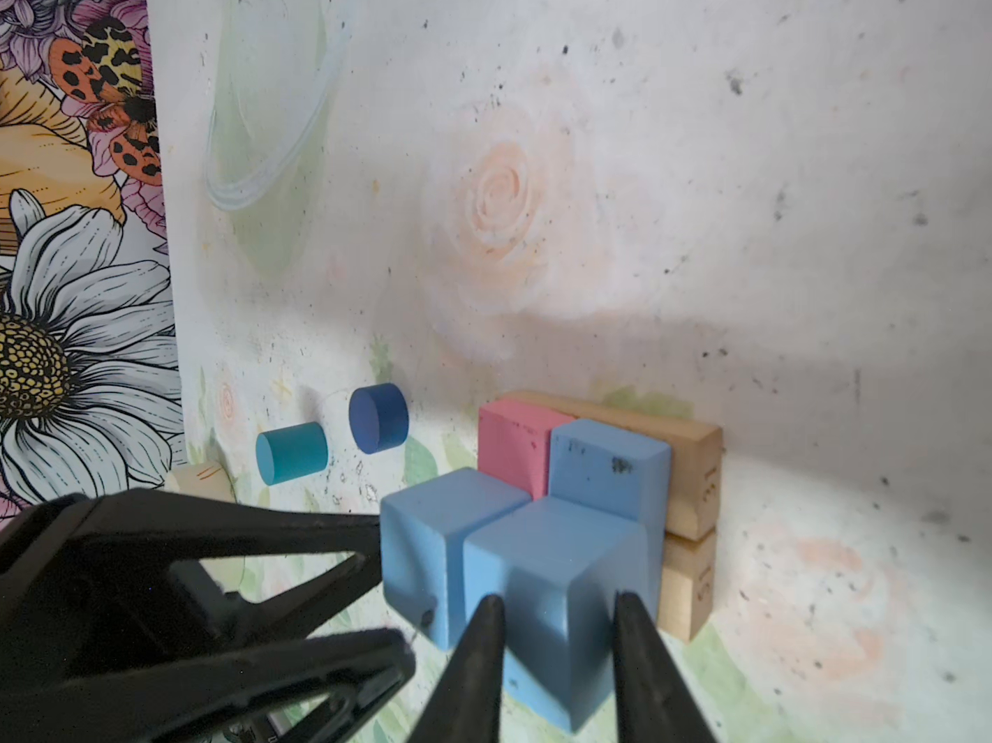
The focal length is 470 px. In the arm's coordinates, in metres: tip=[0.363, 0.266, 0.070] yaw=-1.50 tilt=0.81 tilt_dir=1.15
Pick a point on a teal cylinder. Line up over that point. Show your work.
Teal cylinder: at (291, 453)
Spot straight below the gripper: (551, 621)
Gap right in the picture ≈ -0.235 m
Gap up in the picture ≈ -0.026 m (measured parallel to the ground, though from here the point appears above the landing spot)
Picture right, in the arm's axes = (cos(yaw), sin(yaw)) = (cos(-1.50), sin(-1.50)) = (0.071, -0.997)
Picture up, in the arm's axes = (-sin(yaw), cos(yaw)) = (0.997, 0.071)
Move = gap right × picture right + gap up × picture up = -0.235 × (0.071, -0.997) + (-0.026) × (0.997, 0.071) = (-0.043, 0.232) m
New position = tip + move = (0.363, 0.266) + (-0.043, 0.232) = (0.320, 0.498) m
Distance to move = √((-0.043)² + 0.232²) = 0.236 m
Lined up already (within 0.02 m)? 0.236 ≥ 0.02, so no
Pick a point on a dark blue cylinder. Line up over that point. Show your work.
Dark blue cylinder: at (376, 419)
Spot straight below the gripper: (551, 621)
Gap right in the picture ≈ -0.143 m
Gap up in the picture ≈ 0.007 m
Picture right, in the arm's axes = (cos(yaw), sin(yaw)) = (cos(-1.50), sin(-1.50)) = (0.071, -0.997)
Picture up, in the arm's axes = (-sin(yaw), cos(yaw)) = (0.997, 0.071)
Move = gap right × picture right + gap up × picture up = -0.143 × (0.071, -0.997) + 0.007 × (0.997, 0.071) = (-0.003, 0.143) m
New position = tip + move = (0.363, 0.266) + (-0.003, 0.143) = (0.360, 0.409) m
Distance to move = √((-0.003)² + 0.143²) = 0.143 m
Lined up already (within 0.02 m)? 0.143 ≥ 0.02, so no
